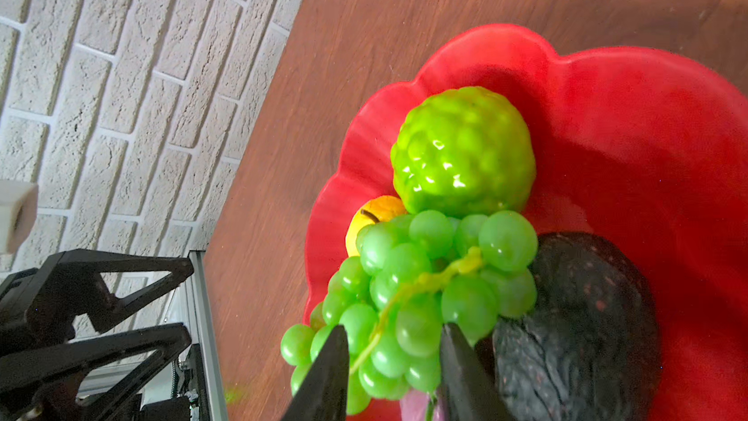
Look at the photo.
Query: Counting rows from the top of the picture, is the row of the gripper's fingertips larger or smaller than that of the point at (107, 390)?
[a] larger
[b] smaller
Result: [b]
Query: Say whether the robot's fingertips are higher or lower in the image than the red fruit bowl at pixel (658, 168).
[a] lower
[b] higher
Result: [a]
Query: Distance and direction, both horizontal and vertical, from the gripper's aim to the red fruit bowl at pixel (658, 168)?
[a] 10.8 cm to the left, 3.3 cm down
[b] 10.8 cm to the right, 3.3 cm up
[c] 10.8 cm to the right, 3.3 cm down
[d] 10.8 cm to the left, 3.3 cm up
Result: [b]
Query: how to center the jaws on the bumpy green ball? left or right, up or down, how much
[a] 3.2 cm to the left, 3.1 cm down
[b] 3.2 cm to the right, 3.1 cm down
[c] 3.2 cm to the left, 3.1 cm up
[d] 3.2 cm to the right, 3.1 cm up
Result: [d]
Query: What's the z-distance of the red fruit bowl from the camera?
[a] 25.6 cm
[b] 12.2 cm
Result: [b]
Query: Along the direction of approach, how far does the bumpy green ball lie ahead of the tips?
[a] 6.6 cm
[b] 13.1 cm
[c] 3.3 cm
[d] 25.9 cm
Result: [a]
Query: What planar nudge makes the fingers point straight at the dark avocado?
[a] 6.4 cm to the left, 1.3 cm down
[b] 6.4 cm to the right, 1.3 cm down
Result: [b]
